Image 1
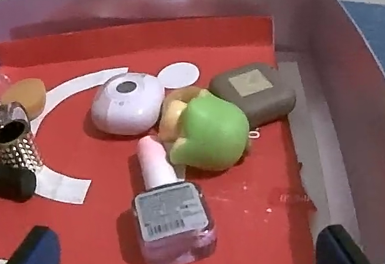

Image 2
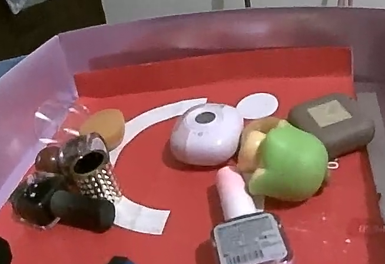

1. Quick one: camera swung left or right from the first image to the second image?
Left
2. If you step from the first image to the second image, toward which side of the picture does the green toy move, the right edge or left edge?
Right edge
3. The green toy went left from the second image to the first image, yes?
Yes
